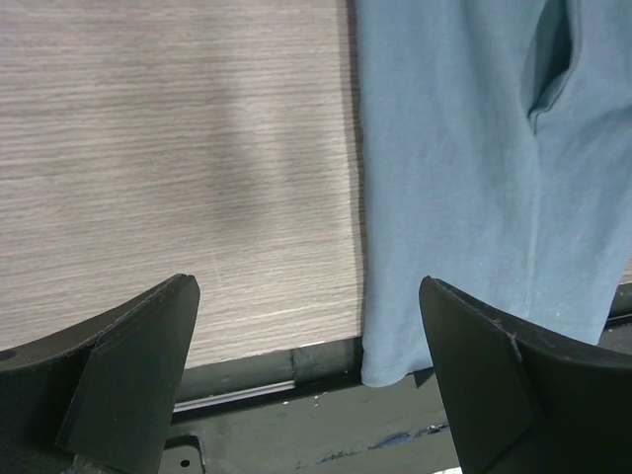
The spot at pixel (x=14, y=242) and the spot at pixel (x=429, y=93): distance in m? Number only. 0.246
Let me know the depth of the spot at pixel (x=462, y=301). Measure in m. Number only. 0.115
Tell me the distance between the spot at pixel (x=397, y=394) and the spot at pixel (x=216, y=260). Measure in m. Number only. 0.175
